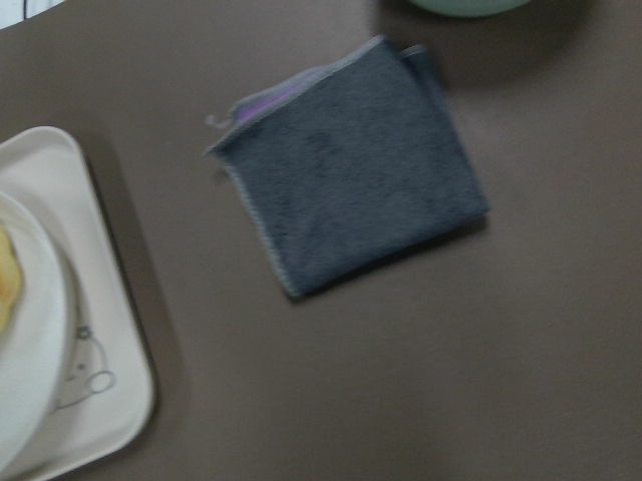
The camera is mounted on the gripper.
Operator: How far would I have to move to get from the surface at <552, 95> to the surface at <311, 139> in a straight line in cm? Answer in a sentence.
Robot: They're about 14.4 cm apart.
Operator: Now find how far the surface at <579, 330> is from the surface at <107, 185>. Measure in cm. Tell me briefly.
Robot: Best guess: 30.6 cm.
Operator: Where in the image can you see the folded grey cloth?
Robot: <356, 165>
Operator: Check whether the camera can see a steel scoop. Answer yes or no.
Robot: no
